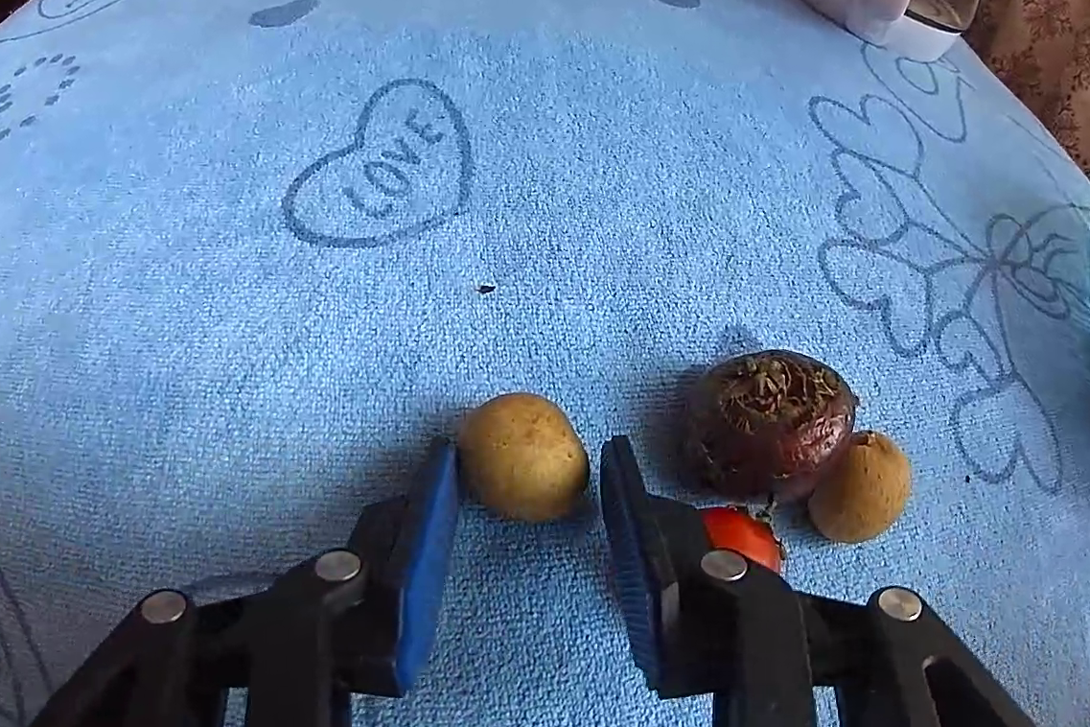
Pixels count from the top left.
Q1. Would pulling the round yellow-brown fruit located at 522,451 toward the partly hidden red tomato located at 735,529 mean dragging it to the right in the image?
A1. Yes.

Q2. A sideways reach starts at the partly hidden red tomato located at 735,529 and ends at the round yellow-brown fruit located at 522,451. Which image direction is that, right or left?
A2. Left.

